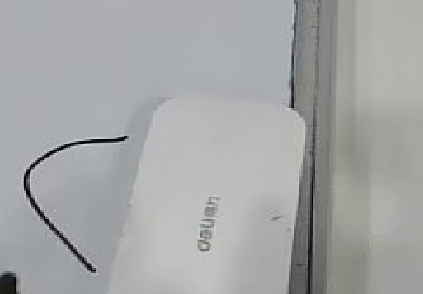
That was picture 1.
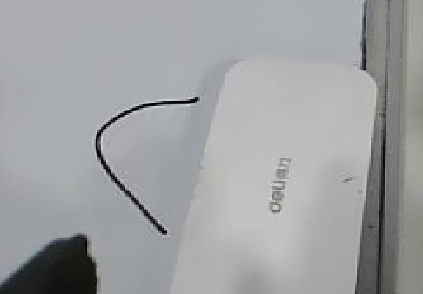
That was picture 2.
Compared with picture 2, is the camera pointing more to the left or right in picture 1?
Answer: Right.
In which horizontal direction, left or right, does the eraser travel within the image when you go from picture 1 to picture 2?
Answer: Right.
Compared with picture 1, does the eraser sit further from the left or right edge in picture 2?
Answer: Left.
